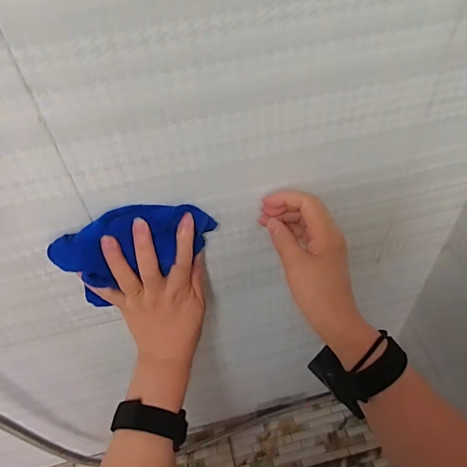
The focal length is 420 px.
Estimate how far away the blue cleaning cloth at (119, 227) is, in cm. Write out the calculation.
Endpoints: (84, 290), (215, 220)
True size ~ 13.3 cm
Apparent size = sqrt((215 - 84)**2 + (290 - 220)**2) = 149 px
Depth = focal length * true size / apparent size = 420 * 13.3 / 149 = 37.5 cm
